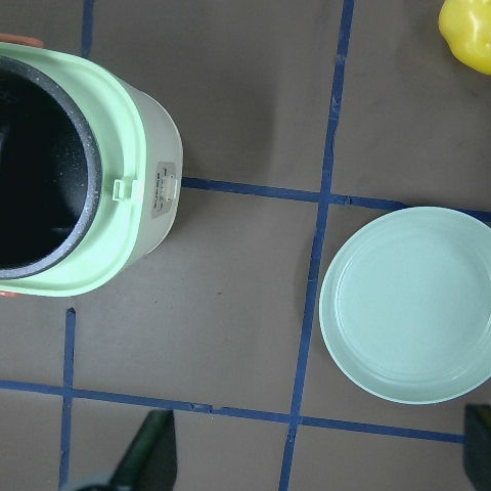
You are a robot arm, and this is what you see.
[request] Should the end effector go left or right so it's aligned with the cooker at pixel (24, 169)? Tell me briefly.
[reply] For the cooker at pixel (24, 169), it's left.
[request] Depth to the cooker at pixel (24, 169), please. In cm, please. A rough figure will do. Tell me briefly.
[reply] The camera is 40 centimetres from the cooker at pixel (24, 169).
